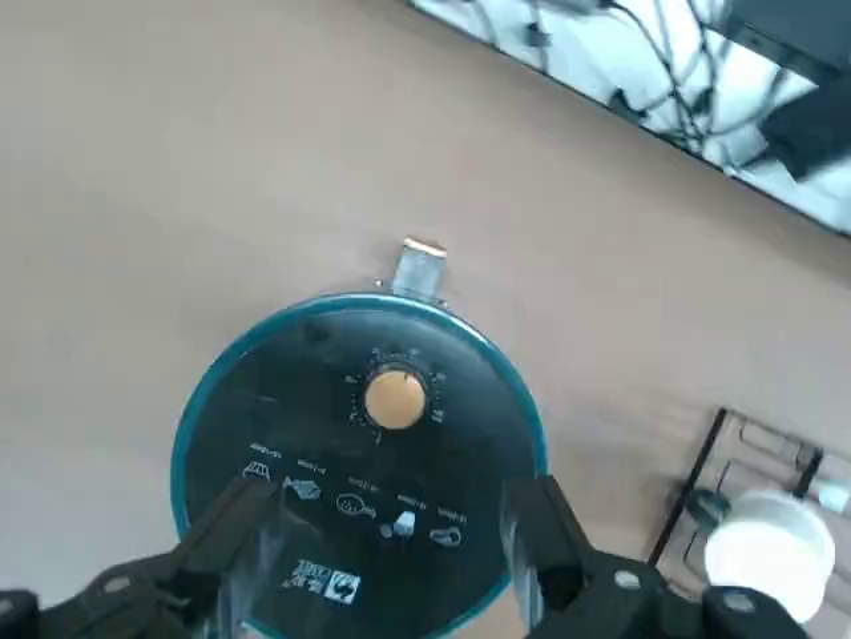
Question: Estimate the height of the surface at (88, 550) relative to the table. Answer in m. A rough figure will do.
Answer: It's 0.00 m up.

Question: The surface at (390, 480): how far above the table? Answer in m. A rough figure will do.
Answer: Its height is 0.27 m.

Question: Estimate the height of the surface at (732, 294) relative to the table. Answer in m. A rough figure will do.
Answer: Its height is 0.00 m.

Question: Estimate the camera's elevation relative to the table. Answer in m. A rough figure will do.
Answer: It's 0.55 m up.

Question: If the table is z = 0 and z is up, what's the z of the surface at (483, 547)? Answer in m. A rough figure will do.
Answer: It's 0.26 m up.

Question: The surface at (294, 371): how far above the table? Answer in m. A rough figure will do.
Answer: Its height is 0.26 m.

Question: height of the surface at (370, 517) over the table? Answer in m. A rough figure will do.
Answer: It's 0.27 m up.

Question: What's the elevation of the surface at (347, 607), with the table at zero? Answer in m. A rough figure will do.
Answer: It's 0.26 m up.

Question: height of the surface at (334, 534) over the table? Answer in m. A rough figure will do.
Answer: It's 0.27 m up.

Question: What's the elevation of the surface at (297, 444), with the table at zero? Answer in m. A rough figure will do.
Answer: It's 0.27 m up.

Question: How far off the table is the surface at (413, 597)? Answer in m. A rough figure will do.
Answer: Its height is 0.26 m.

